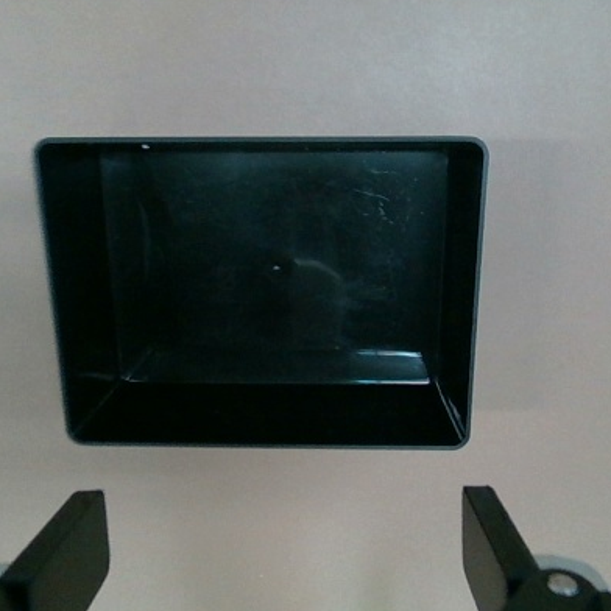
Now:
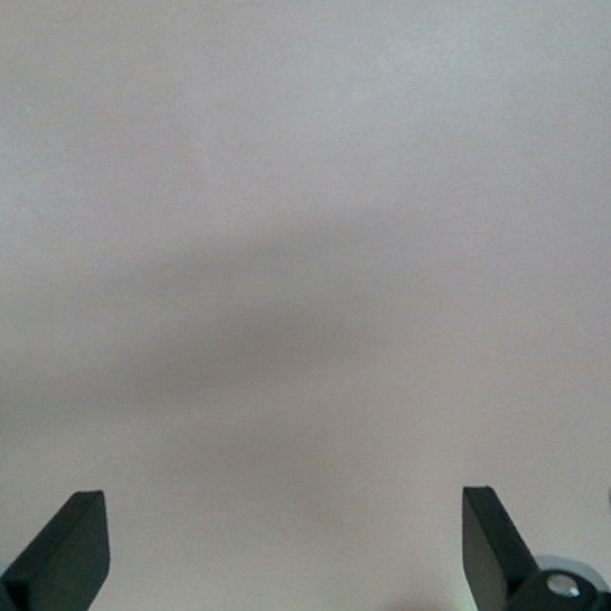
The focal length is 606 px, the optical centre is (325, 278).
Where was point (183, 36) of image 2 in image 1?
[134, 9]
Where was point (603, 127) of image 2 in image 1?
[583, 208]
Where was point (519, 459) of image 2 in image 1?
[423, 537]
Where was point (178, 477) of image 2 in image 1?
[53, 490]
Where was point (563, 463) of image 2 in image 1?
hidden
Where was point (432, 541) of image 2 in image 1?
[315, 603]
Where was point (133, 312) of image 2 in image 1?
[29, 306]
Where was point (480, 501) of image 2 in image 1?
on the gripper
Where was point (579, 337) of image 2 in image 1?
[510, 424]
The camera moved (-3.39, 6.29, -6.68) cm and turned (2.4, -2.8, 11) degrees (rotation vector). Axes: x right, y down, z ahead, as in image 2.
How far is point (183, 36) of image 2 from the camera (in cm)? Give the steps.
Same point in image 1: (134, 9)
Lens distortion: small
Without the rotation = (134, 9) rotated by (-2.4, 2.8, -11) degrees = (125, 80)
Parallax in x = 125 - 183 = -58 px
Pixels from centre = 125 - 325 = -200 px
Depth = (focal length · move right - pixels from centre · move ahead) / parallax = (606 · (-3.39) - (-200) · (-6.68)) / (-58) = (-2054.34 - 1336) / (-58) = -3390.34 / (-58) = 58.5 cm
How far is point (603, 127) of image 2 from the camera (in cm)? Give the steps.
Same point in image 1: (583, 208)
Lens distortion: small
Without the rotation = (583, 208) rotated by (-2.4, 2.8, -11) degrees = (601, 181)
Parallax in y = 181 - 127 = 54 px
Pixels from centre = 181 - 278 = -97 px
Depth = (focal length · move down - pixels from centre · move ahead) / parallax = (606 · 6.29 - (-97) · (-6.68)) / 54 = (3811.74 - 647.96) / 54 = 3163.78 / 54 = 58.6 cm
